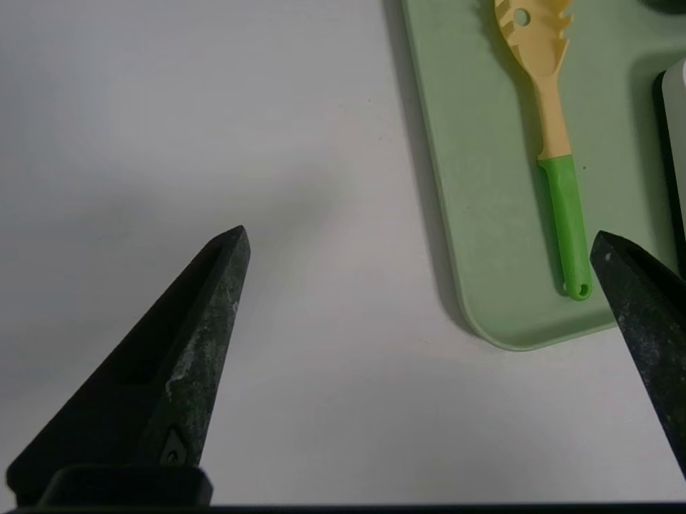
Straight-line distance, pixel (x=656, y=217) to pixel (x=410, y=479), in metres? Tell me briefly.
Pixel (x=656, y=217) and pixel (x=410, y=479) sit about 0.198 metres from each other.
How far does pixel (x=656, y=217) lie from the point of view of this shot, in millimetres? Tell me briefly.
Pixel (x=656, y=217) has a depth from the camera of 244 millimetres.
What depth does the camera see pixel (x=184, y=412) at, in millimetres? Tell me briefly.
The distance between the lens and pixel (x=184, y=412) is 84 millimetres.
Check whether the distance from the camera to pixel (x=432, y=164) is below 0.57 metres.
yes
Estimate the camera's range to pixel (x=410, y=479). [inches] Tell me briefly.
The camera is separated from pixel (x=410, y=479) by 9.2 inches.
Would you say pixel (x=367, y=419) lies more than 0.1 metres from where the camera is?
yes
